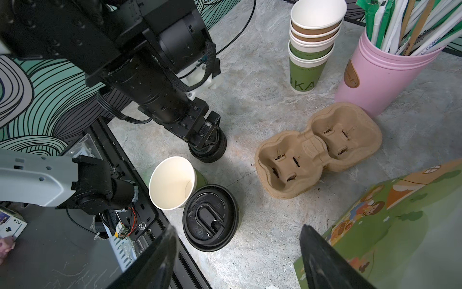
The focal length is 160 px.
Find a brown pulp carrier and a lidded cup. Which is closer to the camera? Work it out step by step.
Brown pulp carrier: pixel (317, 150), depth ≈ 28.1 cm
Lidded cup: pixel (210, 217), depth ≈ 23.5 cm
Comparison: 23.5 < 28.1
Closer to the camera: lidded cup
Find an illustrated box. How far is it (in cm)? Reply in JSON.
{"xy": [387, 225], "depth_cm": 16.4}
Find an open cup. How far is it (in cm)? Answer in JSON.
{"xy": [171, 182], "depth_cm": 33.5}
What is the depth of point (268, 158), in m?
0.326
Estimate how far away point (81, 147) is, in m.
0.510
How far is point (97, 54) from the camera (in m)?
0.144
